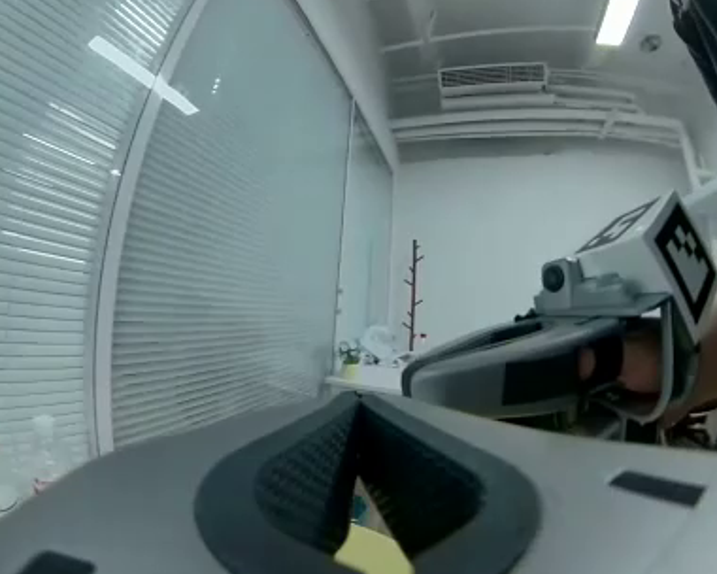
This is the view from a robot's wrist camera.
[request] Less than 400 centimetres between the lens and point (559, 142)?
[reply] Yes.
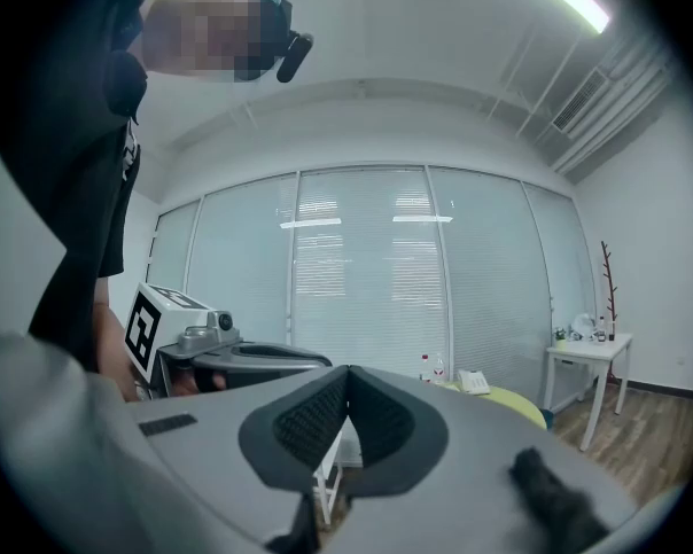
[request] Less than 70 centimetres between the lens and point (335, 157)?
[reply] No.
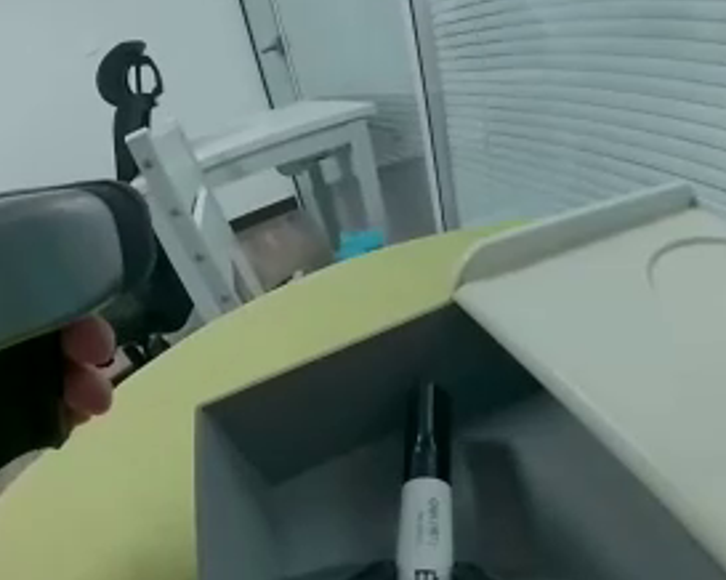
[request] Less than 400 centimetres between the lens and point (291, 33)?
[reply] Yes.
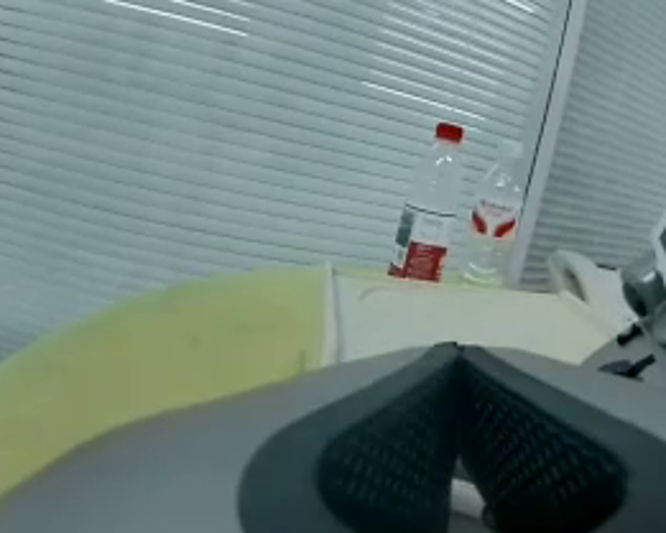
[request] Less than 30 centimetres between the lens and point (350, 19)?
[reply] No.
